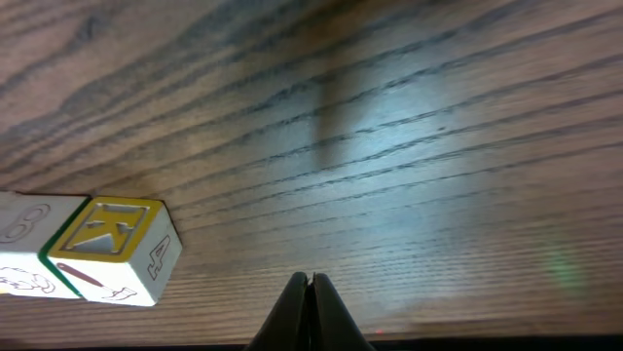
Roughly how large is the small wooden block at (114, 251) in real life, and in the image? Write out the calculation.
Physical size ~ 4.0 cm
Edges: (110, 303), (120, 198)
Apparent size = sqrt((120 - 110)**2 + (303 - 198)**2) = 105 px
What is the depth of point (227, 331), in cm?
20.8
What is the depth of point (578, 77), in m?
0.082
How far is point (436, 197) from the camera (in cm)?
11.3
